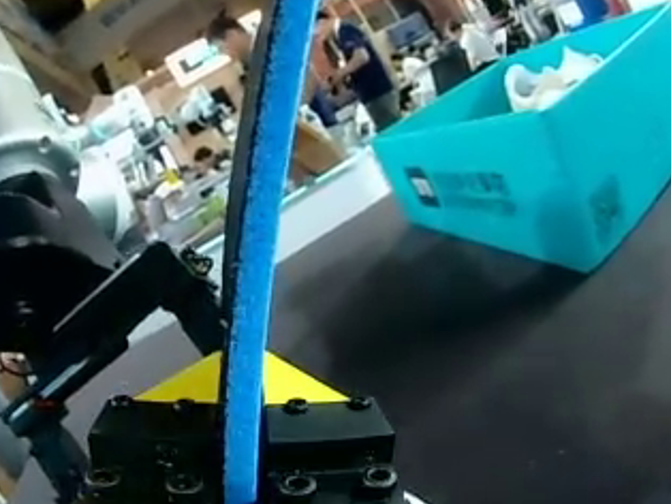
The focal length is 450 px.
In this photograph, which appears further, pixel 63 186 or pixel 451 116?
pixel 451 116

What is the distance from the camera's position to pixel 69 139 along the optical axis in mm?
224

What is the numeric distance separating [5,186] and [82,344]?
0.088 metres

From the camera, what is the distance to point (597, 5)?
140.87 inches

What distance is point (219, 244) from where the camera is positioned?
50.32 inches

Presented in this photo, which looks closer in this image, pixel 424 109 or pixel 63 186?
pixel 63 186

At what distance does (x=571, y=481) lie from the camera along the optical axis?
19.2 centimetres

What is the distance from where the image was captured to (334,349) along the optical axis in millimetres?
457

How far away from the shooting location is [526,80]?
57.9 centimetres

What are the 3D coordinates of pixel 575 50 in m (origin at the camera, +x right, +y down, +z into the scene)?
(0.342, -0.252, 0.506)

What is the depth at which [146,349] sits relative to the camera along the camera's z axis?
2.420 ft

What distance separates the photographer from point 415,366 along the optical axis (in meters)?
0.366

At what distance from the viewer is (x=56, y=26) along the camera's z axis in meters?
5.436

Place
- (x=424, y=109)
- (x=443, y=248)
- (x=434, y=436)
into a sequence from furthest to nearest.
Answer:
(x=424, y=109) → (x=443, y=248) → (x=434, y=436)

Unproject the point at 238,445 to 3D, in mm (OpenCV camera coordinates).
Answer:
(-15, 32, 69)

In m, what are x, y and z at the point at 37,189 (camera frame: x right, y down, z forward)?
(-0.138, -0.026, 0.175)

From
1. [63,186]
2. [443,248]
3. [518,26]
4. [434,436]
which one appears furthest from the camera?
[518,26]

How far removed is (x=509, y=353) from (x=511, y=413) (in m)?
0.061

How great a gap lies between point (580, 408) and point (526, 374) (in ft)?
0.189

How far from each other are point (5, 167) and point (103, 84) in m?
7.162

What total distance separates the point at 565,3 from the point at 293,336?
15.815 feet

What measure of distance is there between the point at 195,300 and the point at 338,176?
119.4 cm

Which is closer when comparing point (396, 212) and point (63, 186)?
point (63, 186)
